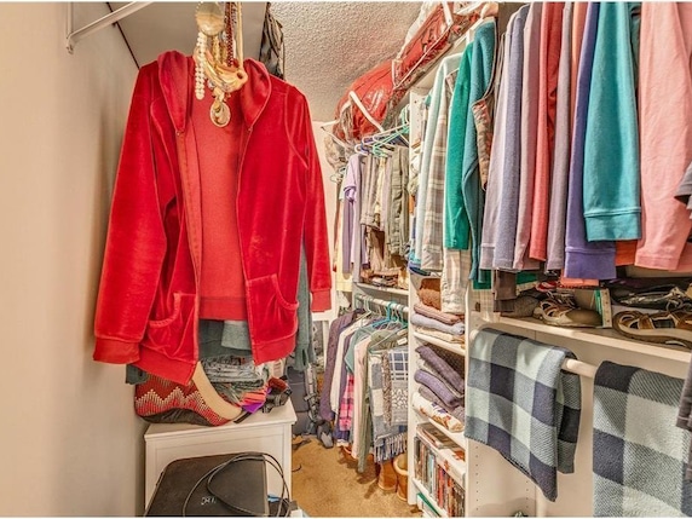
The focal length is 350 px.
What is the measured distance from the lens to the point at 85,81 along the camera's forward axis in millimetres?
720

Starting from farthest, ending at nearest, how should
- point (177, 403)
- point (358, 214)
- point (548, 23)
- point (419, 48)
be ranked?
point (358, 214), point (419, 48), point (177, 403), point (548, 23)

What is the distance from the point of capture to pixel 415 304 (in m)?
1.71

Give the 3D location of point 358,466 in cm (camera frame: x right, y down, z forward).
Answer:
(6, 111, 190)

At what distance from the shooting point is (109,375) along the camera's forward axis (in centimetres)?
88

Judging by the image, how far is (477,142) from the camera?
1005 millimetres

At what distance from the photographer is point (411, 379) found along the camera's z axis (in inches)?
68.0

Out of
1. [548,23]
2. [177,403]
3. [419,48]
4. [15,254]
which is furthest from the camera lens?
[419,48]

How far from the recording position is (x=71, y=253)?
0.66 m

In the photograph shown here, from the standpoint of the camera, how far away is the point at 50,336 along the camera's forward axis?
58 centimetres

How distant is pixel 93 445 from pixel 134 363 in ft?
0.70

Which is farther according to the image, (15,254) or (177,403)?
(177,403)

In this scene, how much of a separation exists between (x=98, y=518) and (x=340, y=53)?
2277mm

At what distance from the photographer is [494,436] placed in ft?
3.56

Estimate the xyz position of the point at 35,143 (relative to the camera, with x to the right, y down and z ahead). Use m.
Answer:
(-0.49, -0.18, 0.54)

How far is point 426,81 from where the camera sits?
1.69 meters

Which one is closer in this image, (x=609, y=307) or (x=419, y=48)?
(x=609, y=307)

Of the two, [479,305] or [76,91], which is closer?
[76,91]

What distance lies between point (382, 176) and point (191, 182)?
1.24 metres

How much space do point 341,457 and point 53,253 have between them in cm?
204

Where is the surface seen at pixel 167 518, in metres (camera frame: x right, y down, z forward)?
(-0.42, 0.61, 0.81)

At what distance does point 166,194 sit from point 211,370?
69 centimetres

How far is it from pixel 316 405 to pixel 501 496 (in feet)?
4.52
